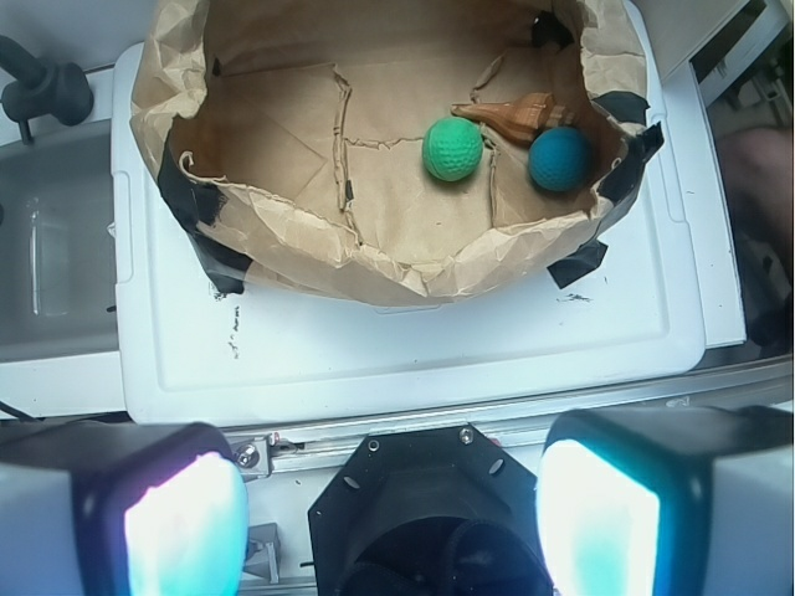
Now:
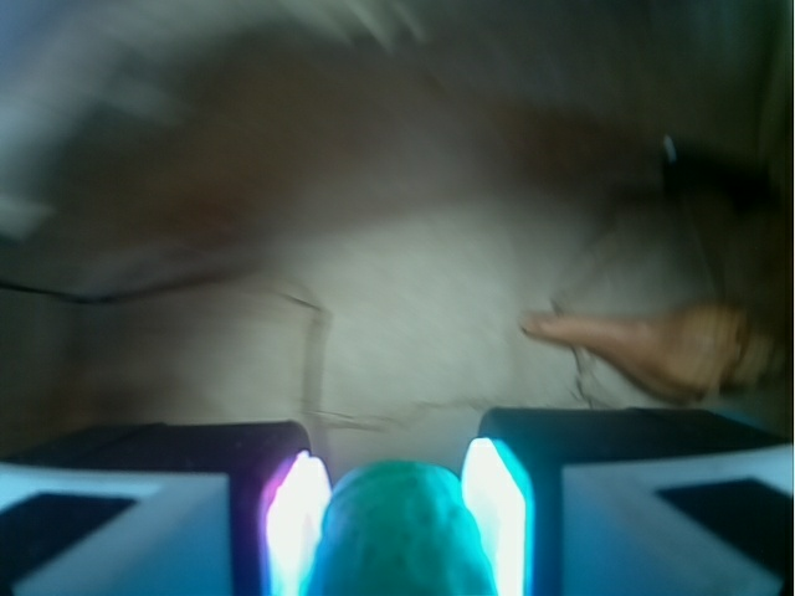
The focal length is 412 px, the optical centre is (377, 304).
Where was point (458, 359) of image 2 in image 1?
[419, 120]
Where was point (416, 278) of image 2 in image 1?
[402, 80]
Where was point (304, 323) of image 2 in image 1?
[341, 97]
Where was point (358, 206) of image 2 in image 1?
[375, 38]
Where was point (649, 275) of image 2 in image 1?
[517, 87]
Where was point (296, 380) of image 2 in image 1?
[335, 125]
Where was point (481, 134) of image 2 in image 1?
[441, 5]
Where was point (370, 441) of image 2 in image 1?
[371, 156]
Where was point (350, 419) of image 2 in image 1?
[362, 145]
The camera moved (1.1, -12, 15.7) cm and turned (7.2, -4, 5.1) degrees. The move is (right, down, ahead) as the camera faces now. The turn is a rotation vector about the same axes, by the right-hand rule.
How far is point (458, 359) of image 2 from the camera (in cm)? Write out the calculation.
Match in image 1: (419, 120)
Lens distortion: small
With the camera's turn undone = (419, 120) rotated by (-7.2, 4, -5.1) degrees = (432, 174)
Shift in y = 174 − 359 = -185 px
Pixels from centre = 174 − 304 = -130 px
Depth = (focal length × move down − pixels from centre × move ahead) ÷ shift = (412 × (-12) − (-130) × 15.7) ÷ (-185) = (-4944 − (-2041)) ÷ (-185) = -2903 ÷ (-185) = 15.7 cm
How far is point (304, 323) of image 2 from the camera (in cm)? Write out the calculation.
Match in image 1: (341, 97)
Lens distortion: small
With the camera's turn undone = (341, 97) rotated by (-7.2, 4, -5.1) degrees = (356, 162)
Shift in y = 162 − 323 = -161 px
Pixels from centre = 162 − 304 = -142 px
Depth = (focal length × move down − pixels from centre × move ahead) ÷ shift = (412 × (-12) − (-142) × 15.7) ÷ (-161) = (-4944 − (-2229.4)) ÷ (-161) = -2714.6 ÷ (-161) = 16.9 cm
